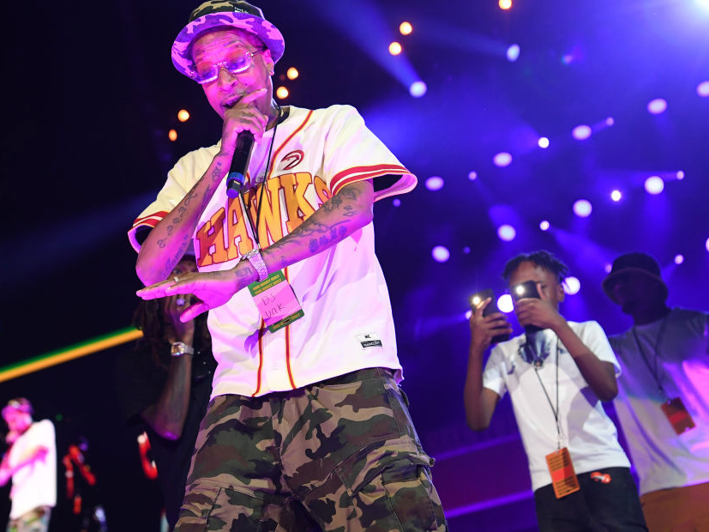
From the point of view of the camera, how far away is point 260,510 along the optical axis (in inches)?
59.5

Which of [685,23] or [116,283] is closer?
[685,23]

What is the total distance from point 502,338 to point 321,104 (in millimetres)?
2229

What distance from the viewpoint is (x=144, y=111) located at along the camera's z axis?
519cm

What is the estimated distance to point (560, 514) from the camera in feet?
10.3

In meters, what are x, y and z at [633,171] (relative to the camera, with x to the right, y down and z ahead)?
(1.92, -0.65, 4.99)

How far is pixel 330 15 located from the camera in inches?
192

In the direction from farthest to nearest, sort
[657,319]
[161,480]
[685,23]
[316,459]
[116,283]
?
[116,283], [685,23], [657,319], [161,480], [316,459]

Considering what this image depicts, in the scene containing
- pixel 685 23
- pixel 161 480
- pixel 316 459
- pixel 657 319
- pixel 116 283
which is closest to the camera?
pixel 316 459

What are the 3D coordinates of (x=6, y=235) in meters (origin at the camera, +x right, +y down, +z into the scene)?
(-2.81, -0.25, 5.77)

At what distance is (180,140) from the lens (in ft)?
17.0

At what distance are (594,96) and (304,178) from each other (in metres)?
3.80

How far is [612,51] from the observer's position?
193 inches

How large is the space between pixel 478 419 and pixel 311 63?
2.71 meters

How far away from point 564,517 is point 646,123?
2.99 meters

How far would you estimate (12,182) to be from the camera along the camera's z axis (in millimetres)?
5426

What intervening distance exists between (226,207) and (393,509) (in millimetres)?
859

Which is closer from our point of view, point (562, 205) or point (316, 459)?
point (316, 459)

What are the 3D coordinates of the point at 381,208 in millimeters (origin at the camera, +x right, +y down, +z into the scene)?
(200, -417, 5265)

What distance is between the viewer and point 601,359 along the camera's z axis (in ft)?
11.5

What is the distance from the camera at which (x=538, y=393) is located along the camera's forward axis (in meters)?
3.53

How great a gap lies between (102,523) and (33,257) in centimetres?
225

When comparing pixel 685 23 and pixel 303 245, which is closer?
pixel 303 245
